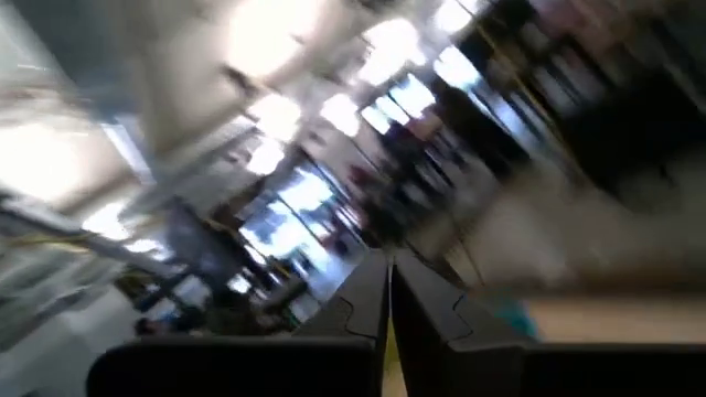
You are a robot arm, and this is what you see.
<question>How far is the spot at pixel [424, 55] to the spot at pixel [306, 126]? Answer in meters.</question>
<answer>I'd say 1.44 m.</answer>
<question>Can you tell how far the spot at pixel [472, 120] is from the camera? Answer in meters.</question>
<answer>It's roughly 2.95 m from the lens.</answer>
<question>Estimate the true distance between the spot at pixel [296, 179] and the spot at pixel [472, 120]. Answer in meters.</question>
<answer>My estimate is 1.94 m.</answer>
